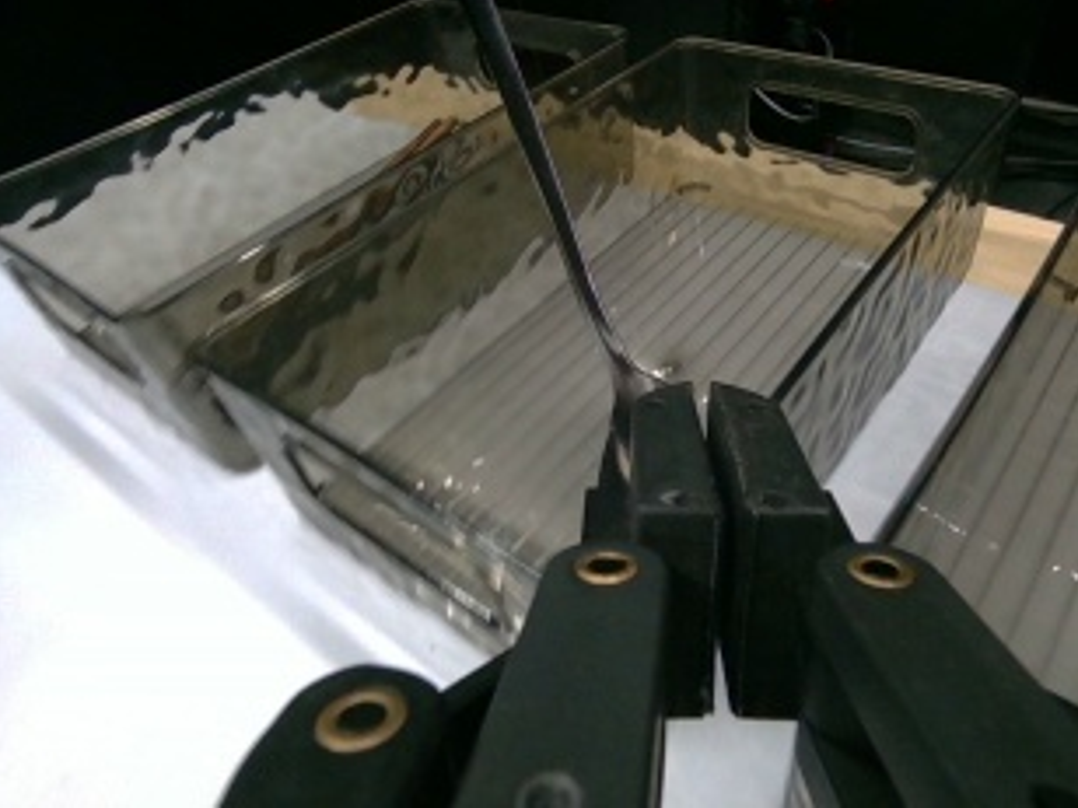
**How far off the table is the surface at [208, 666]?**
0.0 cm

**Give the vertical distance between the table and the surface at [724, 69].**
6.0 cm

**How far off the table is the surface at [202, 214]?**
2.3 cm

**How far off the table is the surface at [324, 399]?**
3.2 cm

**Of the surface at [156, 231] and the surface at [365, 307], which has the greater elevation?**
The surface at [365, 307]

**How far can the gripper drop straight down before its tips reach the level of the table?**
12.2 cm

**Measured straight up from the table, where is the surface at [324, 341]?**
5.1 cm

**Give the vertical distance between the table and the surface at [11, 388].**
0.0 cm

